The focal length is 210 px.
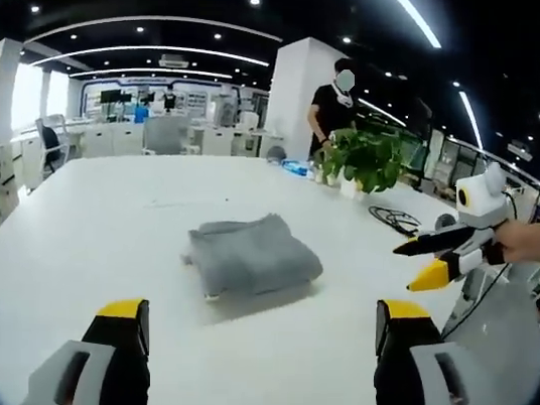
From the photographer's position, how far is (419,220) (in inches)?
30.38

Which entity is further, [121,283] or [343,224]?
[343,224]

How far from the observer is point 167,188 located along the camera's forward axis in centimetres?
60.8

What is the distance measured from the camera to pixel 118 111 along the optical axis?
13.777ft

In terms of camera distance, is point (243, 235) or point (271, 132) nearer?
point (243, 235)

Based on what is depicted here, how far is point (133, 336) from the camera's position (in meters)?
0.056

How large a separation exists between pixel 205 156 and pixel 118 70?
644.0 centimetres

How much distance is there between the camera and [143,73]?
4587 millimetres

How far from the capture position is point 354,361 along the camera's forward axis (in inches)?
8.03

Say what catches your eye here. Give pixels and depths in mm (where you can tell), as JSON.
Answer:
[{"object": "potted plant", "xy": [365, 157], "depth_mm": 734}, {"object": "black cable", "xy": [393, 220]}, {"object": "white table", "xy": [78, 223]}, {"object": "grey towel", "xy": [252, 256], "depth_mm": 309}]

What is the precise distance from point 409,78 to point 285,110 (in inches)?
109.76

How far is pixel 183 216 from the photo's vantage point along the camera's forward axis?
0.479m

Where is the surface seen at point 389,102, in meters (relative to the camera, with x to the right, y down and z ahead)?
(2.969, -2.518, 4.313)

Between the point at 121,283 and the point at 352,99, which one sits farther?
the point at 352,99

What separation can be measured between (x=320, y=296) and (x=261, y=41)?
5029 mm

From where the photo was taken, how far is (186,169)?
2.691 ft

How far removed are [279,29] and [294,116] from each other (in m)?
1.859

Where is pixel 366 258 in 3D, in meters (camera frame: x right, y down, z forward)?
(0.220, 0.127, 0.443)
